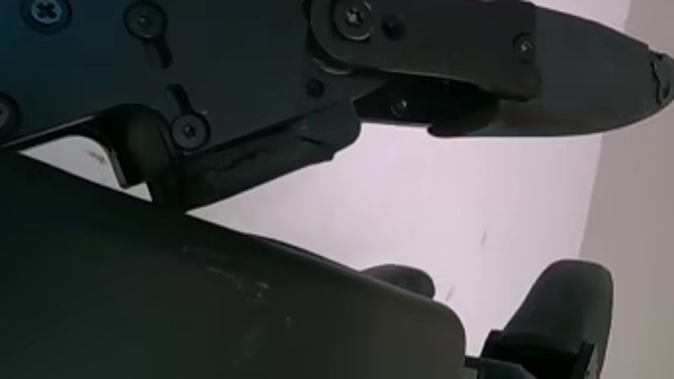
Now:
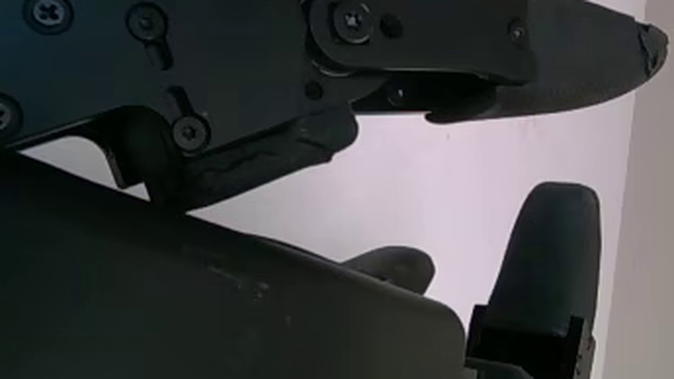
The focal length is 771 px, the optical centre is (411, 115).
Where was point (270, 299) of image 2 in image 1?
on the gripper
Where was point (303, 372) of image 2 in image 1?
on the gripper
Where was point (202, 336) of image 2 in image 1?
on the gripper
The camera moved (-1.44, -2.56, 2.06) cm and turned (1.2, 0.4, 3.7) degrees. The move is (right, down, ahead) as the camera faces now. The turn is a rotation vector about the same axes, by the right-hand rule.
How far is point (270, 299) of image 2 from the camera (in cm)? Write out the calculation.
In image 1: it moves with the camera, so can't triangulate
Depth ≈ 7.0 cm
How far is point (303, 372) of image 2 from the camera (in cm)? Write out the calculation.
In image 1: it moves with the camera, so can't triangulate
Depth ≈ 7.3 cm
